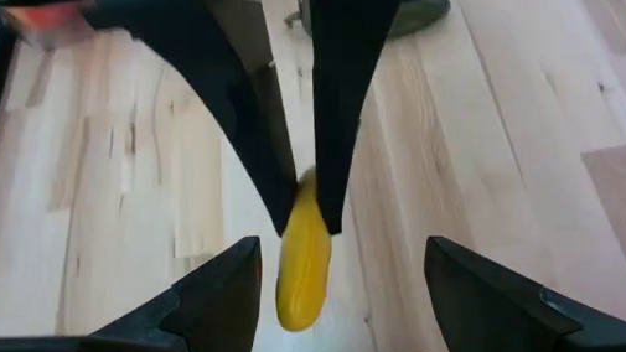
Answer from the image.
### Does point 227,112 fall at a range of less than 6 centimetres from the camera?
nope

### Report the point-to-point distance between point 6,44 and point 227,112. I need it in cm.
45.2 centimetres

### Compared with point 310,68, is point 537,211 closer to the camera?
yep

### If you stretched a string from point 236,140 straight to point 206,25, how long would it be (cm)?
3.1 centimetres

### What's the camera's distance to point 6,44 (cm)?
41.9 centimetres

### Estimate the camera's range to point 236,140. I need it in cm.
10.9 centimetres

